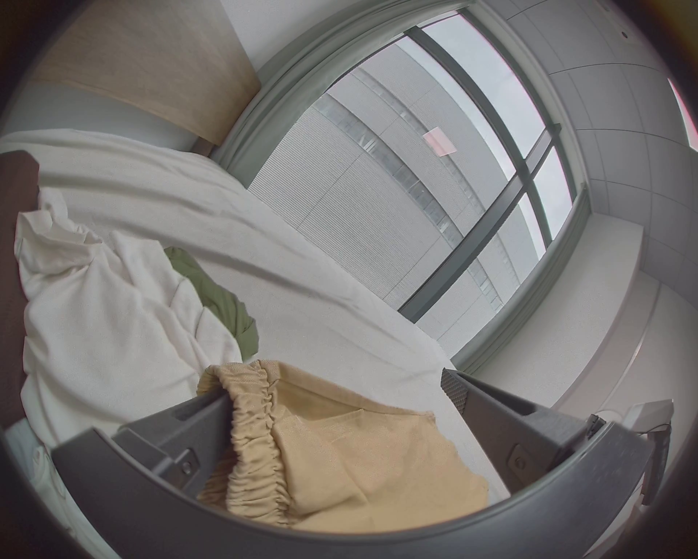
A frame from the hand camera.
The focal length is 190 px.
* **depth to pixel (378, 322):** 666 millimeters
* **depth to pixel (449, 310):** 1337 millimeters
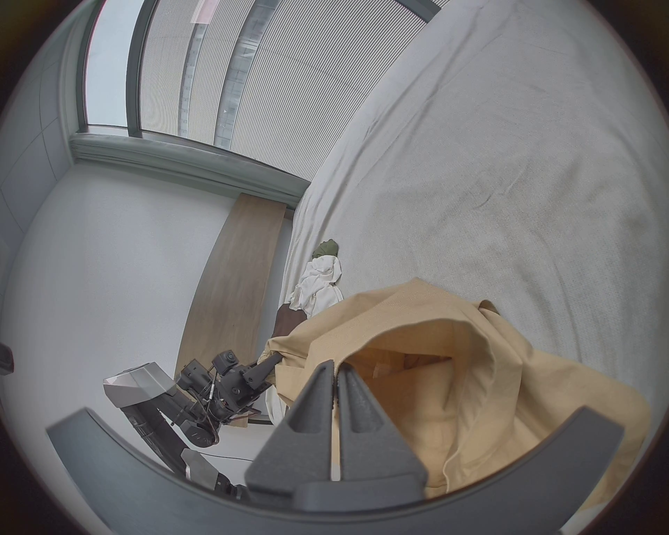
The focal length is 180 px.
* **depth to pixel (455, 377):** 136 millimeters
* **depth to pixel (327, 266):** 481 millimeters
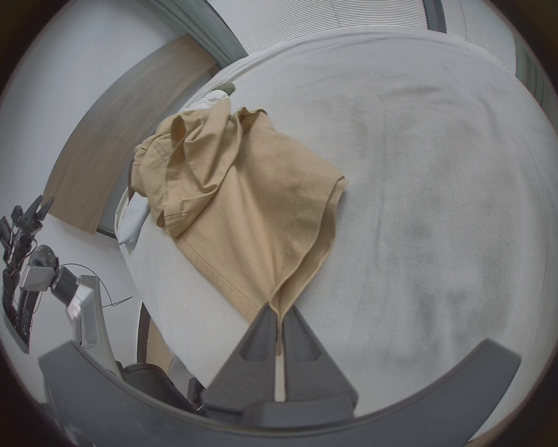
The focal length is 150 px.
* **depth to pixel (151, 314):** 177 millimeters
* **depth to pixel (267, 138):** 141 millimeters
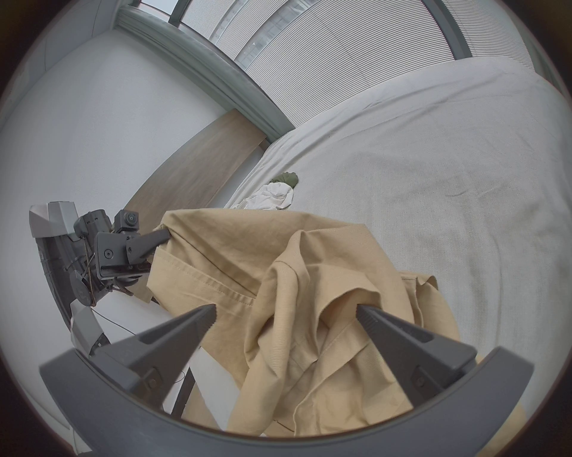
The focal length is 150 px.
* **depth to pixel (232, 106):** 1050 millimeters
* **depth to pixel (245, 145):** 1110 millimeters
